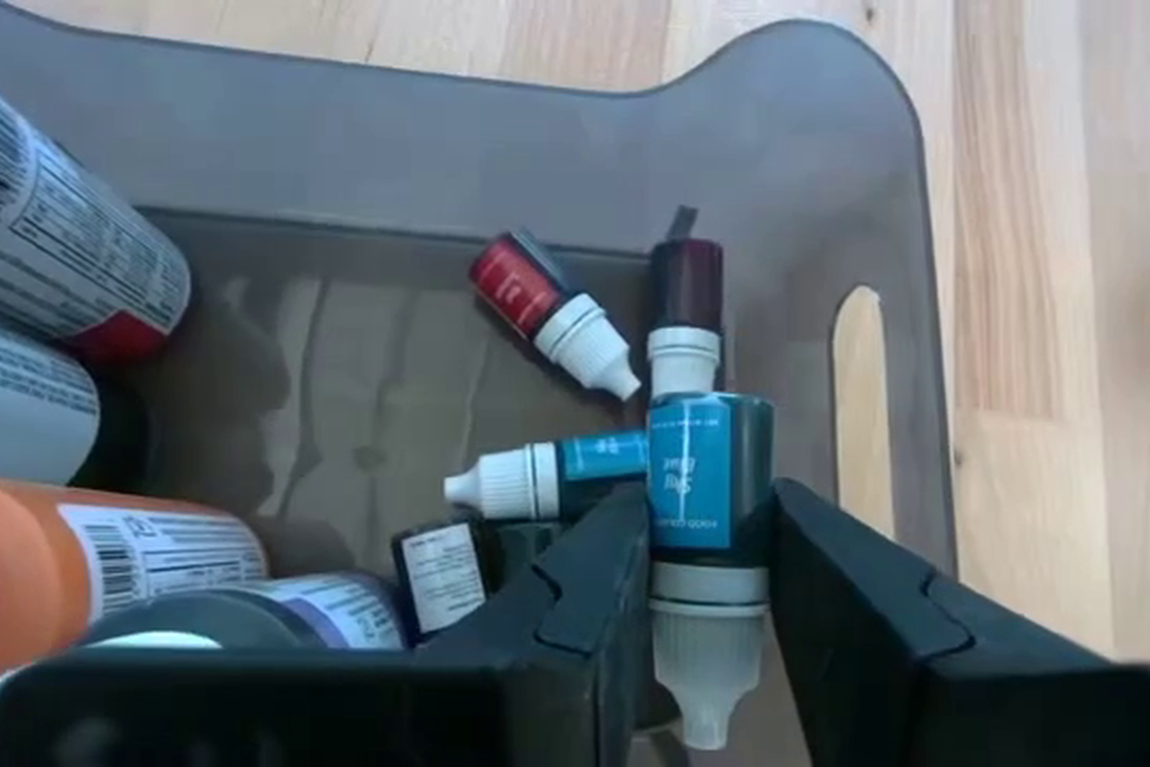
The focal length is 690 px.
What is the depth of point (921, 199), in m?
0.217
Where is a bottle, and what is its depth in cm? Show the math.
Position in the image: (556, 316)
Edge pixels: (487, 247), (633, 393)
Size in pixels = √((633 − 487)² + (393 − 247)²) = 206 px
Physical size ≈ 5.2 cm
Distance from the camera = focal length × physical size / size in pixels = 690 × 5.2 / 206 = 17.4 cm
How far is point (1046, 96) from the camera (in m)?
0.236
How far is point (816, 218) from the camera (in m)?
0.210
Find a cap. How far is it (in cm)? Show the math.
Position in the image: (510, 486)
Edge pixels: (501, 452), (501, 518)
Size in pixels = 518 − 452 = 66 px
Physical size ≈ 1.5 cm
Distance from the camera = focal length × physical size / size in pixels = 690 × 1.5 / 66 = 15.7 cm
